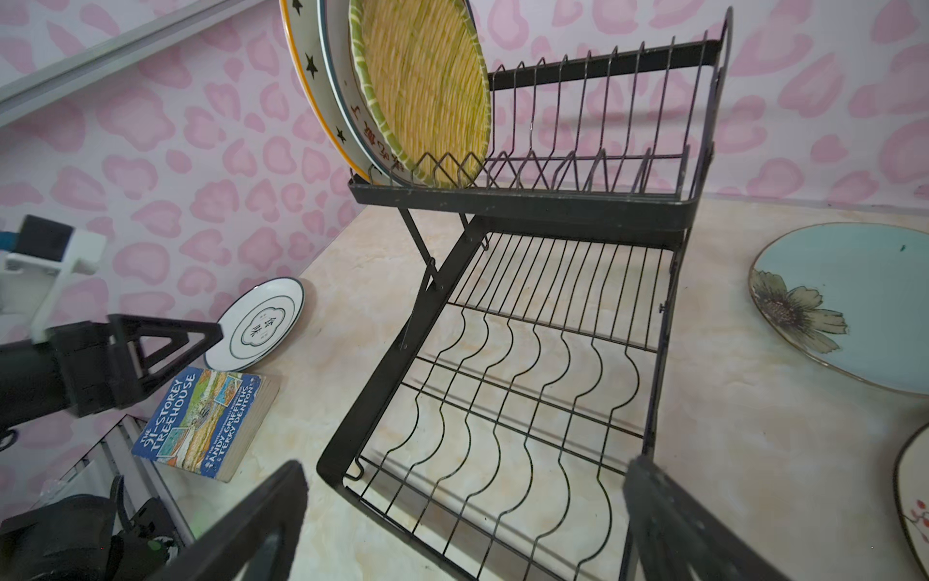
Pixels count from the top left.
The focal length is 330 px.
Prompt: how far do the fingers have to go forward to get to the yellow woven plate at <427, 85>
Response: 0.287 m.

Prompt: How much farther forward along the tool axis is the star-rimmed plate at <311, 96> than the fingertips?
Response: 0.195 m.

Prompt: Which direction and how far sideways to align the fingertips with the star-rimmed plate at <311, 96>?
Response: Left 0.100 m.

Prompt: State whether the yellow woven plate at <427, 85> appears left or right of the gripper.
Response: Left.

